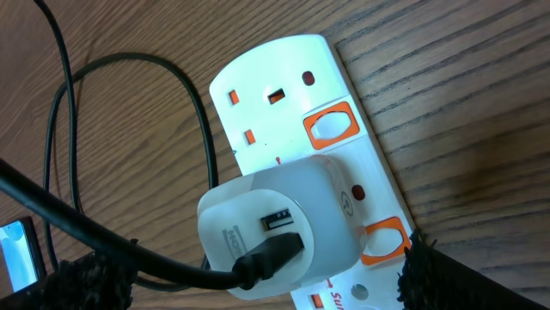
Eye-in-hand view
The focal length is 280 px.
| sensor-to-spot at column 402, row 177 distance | 13.4 cm |
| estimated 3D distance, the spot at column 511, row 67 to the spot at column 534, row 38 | 1.2 cm |
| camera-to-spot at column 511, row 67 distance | 11.1 cm |
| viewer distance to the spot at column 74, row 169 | 26.3 cm |
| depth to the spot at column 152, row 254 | 6.4 cm |
